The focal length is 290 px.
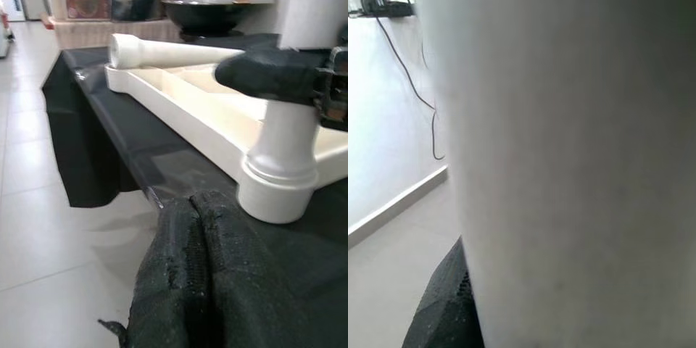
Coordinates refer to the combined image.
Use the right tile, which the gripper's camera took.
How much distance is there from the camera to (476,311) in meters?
0.061

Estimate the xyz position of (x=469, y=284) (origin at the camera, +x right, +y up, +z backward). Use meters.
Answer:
(-0.011, -0.023, -0.063)

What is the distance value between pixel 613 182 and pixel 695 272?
24 millimetres

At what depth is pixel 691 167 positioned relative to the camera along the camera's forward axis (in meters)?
0.042

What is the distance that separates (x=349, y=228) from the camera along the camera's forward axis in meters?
1.064

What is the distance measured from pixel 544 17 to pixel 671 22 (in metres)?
0.016

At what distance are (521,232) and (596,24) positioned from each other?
0.033 metres

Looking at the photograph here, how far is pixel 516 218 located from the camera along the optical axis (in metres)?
0.048

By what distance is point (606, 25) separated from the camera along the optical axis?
0.119 ft

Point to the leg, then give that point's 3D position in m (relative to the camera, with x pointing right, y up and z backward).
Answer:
(596, 174), at (0.011, 0.000, -0.043)

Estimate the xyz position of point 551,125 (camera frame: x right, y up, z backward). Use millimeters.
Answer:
(4, 7, -42)

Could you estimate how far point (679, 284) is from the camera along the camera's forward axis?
50mm

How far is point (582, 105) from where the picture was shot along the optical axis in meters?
0.040

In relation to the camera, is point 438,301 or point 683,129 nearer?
point 683,129

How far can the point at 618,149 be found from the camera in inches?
1.62
